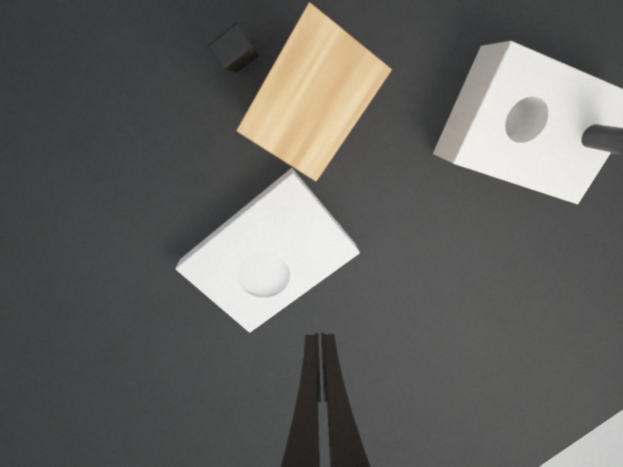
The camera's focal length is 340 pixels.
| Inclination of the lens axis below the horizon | 65° |
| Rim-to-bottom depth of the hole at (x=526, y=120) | 18mm |
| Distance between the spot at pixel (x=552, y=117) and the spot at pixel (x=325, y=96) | 127mm |
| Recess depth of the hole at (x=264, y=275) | 3mm |
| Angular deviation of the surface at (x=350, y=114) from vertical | 90° |
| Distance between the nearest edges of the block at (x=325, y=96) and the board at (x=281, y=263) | 11mm |
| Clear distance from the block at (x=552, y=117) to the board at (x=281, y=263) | 71mm |
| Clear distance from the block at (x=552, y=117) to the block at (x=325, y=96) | 59mm |
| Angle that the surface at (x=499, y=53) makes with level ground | 89° |
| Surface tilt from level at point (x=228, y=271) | 0° |
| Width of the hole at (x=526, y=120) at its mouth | 23mm |
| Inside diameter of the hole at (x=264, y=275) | 33mm |
